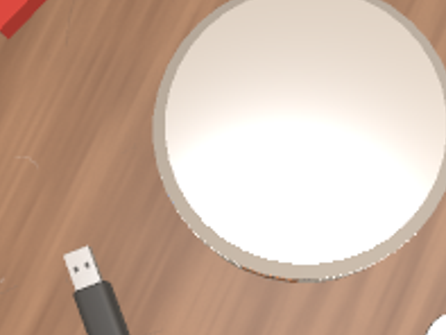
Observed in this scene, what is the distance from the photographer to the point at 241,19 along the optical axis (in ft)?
0.704

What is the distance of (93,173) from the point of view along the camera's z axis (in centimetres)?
24.5

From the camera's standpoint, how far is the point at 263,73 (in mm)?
211

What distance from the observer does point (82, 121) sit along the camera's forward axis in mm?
249

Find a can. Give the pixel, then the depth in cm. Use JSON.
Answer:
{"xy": [304, 130], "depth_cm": 20.7}

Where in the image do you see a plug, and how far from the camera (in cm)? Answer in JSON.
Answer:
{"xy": [103, 320], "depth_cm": 22.4}

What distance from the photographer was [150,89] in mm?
249
